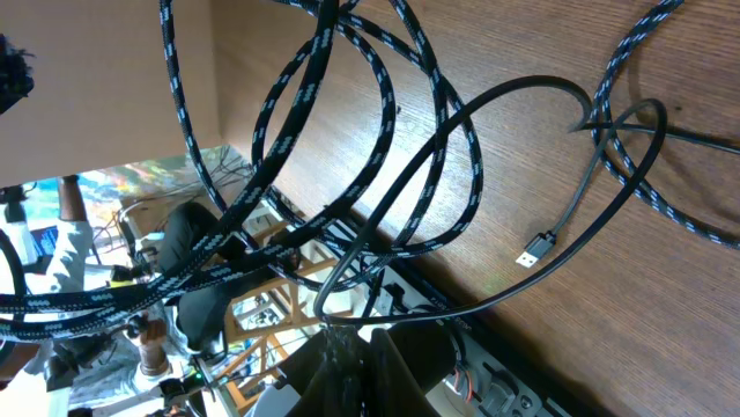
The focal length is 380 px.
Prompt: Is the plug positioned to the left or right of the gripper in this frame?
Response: right

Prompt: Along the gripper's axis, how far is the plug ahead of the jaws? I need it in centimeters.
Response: 16.8 centimetres

